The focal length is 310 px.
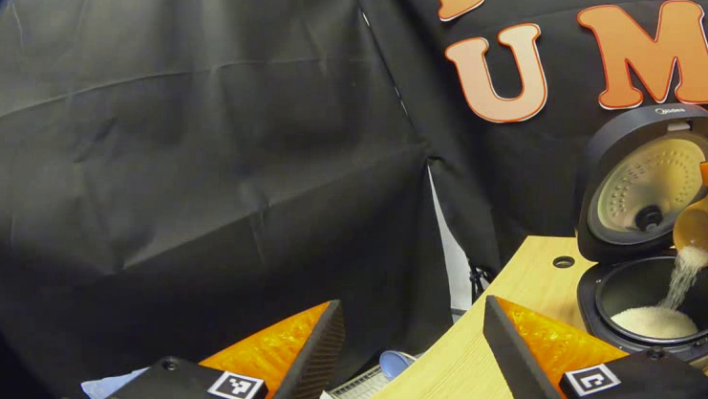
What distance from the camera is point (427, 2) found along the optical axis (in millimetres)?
801

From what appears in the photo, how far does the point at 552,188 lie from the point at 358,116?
0.647 m

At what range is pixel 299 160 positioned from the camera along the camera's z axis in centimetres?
75.4

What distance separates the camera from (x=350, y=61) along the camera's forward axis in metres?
0.916

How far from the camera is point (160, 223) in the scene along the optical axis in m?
0.511

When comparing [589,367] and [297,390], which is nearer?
[589,367]

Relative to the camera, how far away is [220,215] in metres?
0.597

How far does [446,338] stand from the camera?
1.691ft

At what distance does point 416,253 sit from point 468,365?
0.736 metres

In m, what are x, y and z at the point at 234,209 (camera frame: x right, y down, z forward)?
(-0.257, 0.026, 0.620)

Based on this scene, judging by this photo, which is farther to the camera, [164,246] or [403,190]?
[403,190]

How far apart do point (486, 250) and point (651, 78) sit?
3.135 feet

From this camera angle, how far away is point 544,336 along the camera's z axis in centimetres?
9.3

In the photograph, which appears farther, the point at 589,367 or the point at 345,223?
the point at 345,223

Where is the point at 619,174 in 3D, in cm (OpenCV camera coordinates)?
(29.7, -2.6, 24.8)

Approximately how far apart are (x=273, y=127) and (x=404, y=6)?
71.8 cm

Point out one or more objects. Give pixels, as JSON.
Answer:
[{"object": "rice cooker", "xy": [656, 305]}, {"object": "wooden spoon", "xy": [706, 221]}]

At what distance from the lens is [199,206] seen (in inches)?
22.45
